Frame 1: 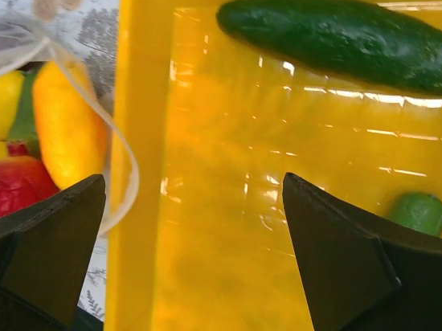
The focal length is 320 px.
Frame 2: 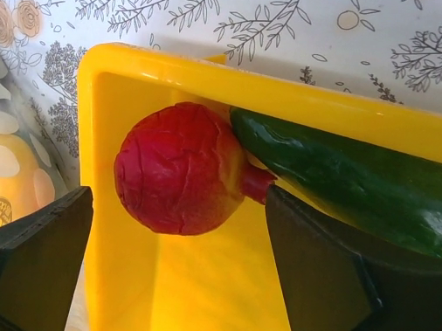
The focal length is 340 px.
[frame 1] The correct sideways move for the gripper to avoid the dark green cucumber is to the left.
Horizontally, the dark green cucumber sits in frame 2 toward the right.
